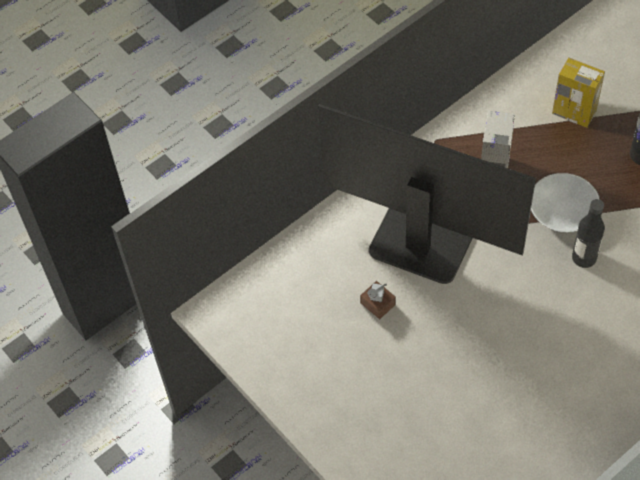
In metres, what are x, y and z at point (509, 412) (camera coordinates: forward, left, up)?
(3.040, -0.424, -0.386)

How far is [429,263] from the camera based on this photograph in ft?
10.621

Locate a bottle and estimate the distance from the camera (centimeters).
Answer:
[589,236], 310.6 centimeters

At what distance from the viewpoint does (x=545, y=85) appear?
3512mm

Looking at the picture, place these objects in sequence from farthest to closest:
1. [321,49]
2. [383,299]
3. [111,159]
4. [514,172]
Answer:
[321,49]
[111,159]
[383,299]
[514,172]

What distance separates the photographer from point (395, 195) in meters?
3.141

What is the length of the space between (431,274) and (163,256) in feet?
2.153

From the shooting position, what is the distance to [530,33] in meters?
3.890

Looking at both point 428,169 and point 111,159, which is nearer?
point 428,169

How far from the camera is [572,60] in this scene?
10.971ft

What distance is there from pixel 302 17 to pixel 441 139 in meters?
1.470

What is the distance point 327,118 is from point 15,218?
170.6 centimetres

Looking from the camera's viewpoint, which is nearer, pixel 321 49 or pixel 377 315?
pixel 377 315

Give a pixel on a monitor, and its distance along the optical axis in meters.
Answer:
(426, 192), 3.022 meters

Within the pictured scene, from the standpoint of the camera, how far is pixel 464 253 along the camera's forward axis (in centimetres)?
324.8

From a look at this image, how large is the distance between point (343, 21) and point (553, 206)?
1.656 m

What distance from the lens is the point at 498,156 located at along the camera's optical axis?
3241mm

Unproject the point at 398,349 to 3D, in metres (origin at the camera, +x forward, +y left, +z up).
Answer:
(3.134, -0.181, -0.253)

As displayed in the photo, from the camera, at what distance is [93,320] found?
407.2 cm
